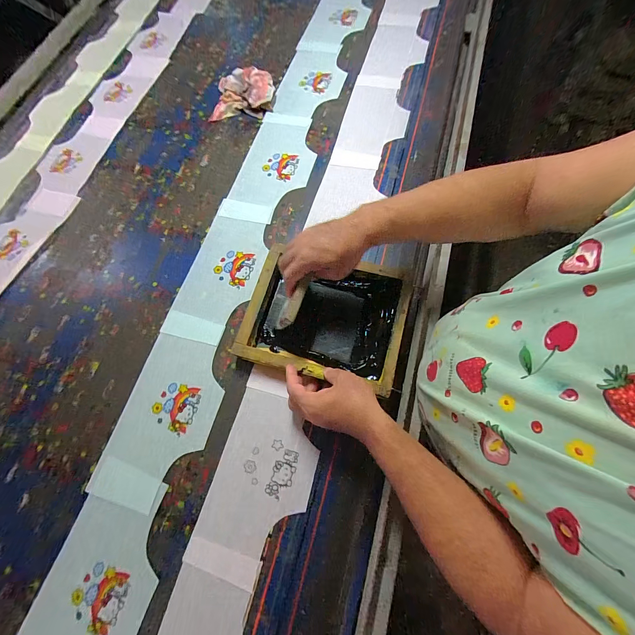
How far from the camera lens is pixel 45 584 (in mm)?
445

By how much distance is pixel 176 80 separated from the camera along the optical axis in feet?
2.813

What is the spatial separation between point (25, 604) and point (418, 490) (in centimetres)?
60.2

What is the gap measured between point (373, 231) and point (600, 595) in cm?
39.8

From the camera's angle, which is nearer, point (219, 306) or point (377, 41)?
point (219, 306)

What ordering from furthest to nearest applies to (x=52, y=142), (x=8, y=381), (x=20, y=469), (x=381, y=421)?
1. (x=52, y=142)
2. (x=8, y=381)
3. (x=20, y=469)
4. (x=381, y=421)

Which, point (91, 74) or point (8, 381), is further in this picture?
point (91, 74)

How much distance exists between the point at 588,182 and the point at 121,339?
0.752 metres

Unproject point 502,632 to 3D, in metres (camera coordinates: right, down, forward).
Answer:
(0.177, 0.302, 0.288)

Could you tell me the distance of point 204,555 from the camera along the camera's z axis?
43.8cm

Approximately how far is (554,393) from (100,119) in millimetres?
1159

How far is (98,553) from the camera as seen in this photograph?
1.488ft

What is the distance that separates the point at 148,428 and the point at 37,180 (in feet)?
2.374

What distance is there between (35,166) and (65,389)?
0.620 m

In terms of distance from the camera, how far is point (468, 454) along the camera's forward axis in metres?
0.348

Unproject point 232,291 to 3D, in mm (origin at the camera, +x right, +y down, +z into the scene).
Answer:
(-168, -52, 594)

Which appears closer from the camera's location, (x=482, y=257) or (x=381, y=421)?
(x=381, y=421)

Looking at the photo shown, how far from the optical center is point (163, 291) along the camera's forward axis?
60.9cm

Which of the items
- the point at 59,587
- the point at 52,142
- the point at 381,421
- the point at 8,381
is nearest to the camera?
the point at 381,421

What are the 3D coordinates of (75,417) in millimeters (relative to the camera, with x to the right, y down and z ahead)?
(-428, 176, 531)

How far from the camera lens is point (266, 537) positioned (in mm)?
443

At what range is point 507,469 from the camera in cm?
28.5

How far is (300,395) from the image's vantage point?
0.422 m
